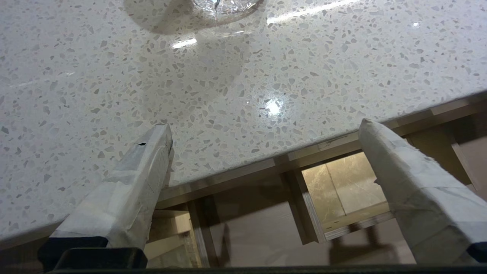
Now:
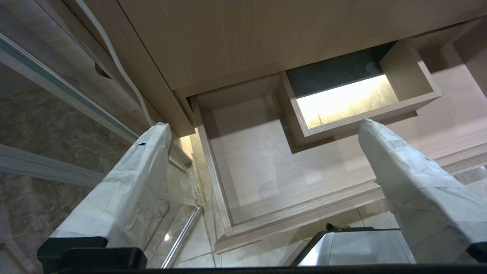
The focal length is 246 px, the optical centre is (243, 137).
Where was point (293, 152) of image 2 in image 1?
[303, 243]
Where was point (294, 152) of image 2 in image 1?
[305, 243]
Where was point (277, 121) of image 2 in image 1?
[286, 204]
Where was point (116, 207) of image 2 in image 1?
on the gripper
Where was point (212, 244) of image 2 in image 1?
out of view
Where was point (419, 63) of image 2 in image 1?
[452, 146]
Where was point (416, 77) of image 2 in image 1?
[446, 159]
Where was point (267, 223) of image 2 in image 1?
out of view
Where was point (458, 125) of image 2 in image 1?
out of view
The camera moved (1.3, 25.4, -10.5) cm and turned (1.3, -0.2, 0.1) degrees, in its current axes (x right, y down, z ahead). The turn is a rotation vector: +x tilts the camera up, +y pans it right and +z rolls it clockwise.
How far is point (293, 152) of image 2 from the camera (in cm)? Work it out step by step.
Match in image 1: (303, 243)
Lens distortion: small
With the camera's turn undone = (303, 243) rotated by (-1.3, 0.2, -0.1) degrees = (305, 250)
Shift in y = 250 − 152 = 98 px
Pixels from centre = 250 − 137 = 113 px
Depth = (focal length × move down − pixels from centre × move ahead) ÷ shift = (246 × 25.4 − 113 × (-10.5)) ÷ 98 = (6248.4 − (-1186.5)) ÷ 98 = 7434.9 ÷ 98 = 75.9 cm
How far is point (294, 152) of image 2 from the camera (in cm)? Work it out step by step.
Match in image 1: (305, 243)
Lens distortion: small
With the camera's turn undone = (305, 243) rotated by (-1.3, 0.2, -0.1) degrees = (307, 250)
Shift in y = 250 − 152 = 98 px
Pixels from centre = 250 − 137 = 113 px
Depth = (focal length × move down − pixels from centre × move ahead) ÷ shift = (246 × 25.4 − 113 × (-10.5)) ÷ 98 = (6248.4 − (-1186.5)) ÷ 98 = 7434.9 ÷ 98 = 75.9 cm
